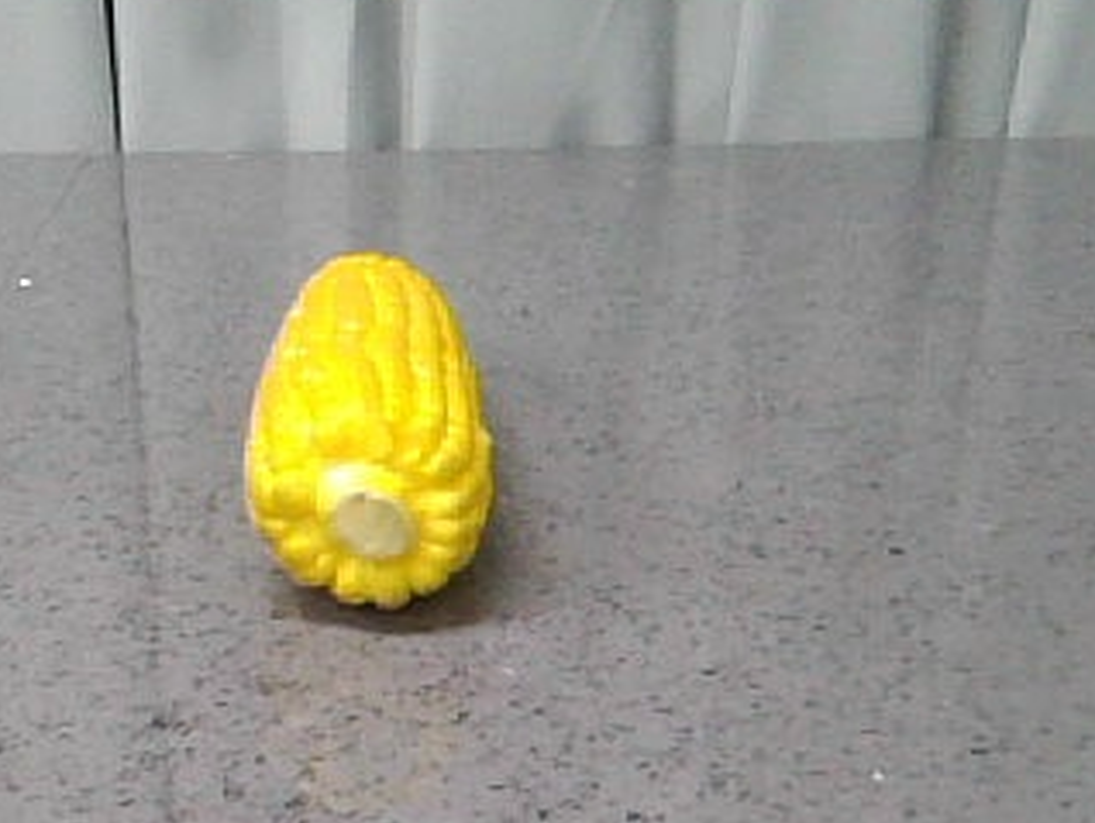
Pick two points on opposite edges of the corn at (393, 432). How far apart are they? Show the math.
Real size ≈ 4.9 cm
Edge pixels: (249, 432), (487, 432)
Size in pixels = 487 - 249 = 238 px
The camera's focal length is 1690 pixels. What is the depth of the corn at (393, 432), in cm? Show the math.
Depth = focal length * real size / size in pixels = 1690 * 4.9 / 238 = 34.8 cm
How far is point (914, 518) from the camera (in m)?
0.39
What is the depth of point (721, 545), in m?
0.38
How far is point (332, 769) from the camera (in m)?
0.30
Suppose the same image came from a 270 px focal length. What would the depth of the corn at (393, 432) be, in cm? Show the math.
Depth = focal length * real size / size in pixels = 270 * 4.9 / 238 = 5.6 cm
